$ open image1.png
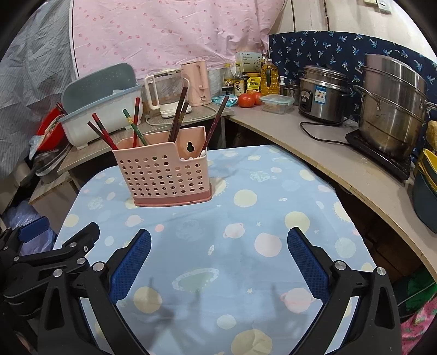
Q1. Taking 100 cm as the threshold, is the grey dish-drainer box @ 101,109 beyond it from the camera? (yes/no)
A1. no

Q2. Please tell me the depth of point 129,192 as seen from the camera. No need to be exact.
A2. 40 cm

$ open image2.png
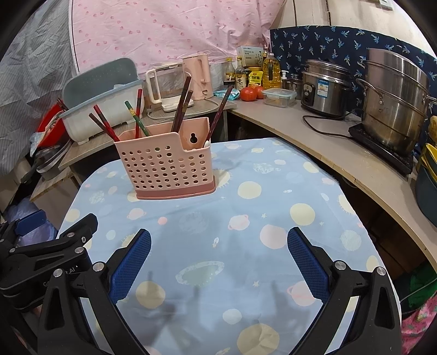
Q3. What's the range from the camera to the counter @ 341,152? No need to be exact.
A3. 39 cm

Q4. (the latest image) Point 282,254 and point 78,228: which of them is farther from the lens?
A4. point 282,254

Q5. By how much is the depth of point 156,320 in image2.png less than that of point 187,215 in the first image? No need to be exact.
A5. 17 cm

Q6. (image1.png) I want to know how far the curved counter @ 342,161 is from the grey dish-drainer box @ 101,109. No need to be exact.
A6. 86 cm

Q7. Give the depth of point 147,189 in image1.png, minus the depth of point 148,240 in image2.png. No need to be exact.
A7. 24 cm

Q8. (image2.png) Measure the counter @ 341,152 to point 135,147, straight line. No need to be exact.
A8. 52 cm

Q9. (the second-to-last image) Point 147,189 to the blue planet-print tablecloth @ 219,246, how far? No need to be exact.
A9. 19 cm

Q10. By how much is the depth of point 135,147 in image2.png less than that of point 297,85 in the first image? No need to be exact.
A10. 56 cm

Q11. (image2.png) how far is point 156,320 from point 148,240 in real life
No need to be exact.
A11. 17 cm

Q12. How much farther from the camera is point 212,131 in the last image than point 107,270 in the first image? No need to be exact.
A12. 25 cm

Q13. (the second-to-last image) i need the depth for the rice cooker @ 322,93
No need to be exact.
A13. 54 cm

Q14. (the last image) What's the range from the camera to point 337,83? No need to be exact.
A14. 48 cm

